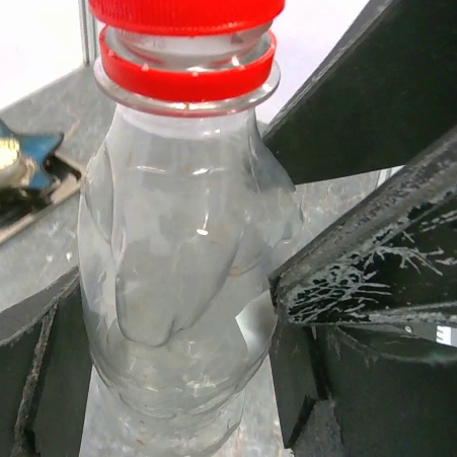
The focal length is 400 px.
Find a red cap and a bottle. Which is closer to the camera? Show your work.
Red cap: pixel (165, 3), depth ~ 5.1 cm
Bottle: pixel (189, 214), depth ~ 7.5 cm
Compare the depths: 5.1 < 7.5
Closer to the camera: red cap
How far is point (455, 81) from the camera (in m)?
0.112
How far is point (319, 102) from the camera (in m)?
0.117
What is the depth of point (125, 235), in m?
0.082
